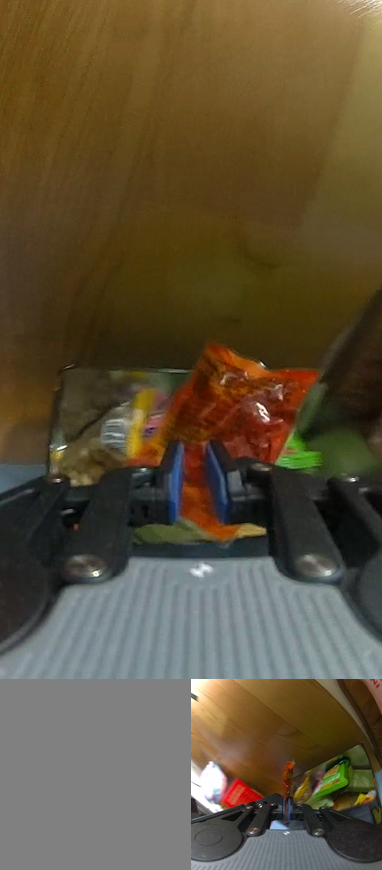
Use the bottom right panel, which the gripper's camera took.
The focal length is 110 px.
The point at (267, 723) and the red box near (241, 793) differ in depth, and the closer of them is the point at (267, 723).
The z-distance from the camera to the point at (265, 812) is 0.08 m.
Depth-wise, the point at (209, 732) exceeds the point at (230, 705) by 0.10 m.
The distance from the camera to the point at (299, 817) is 0.09 m.
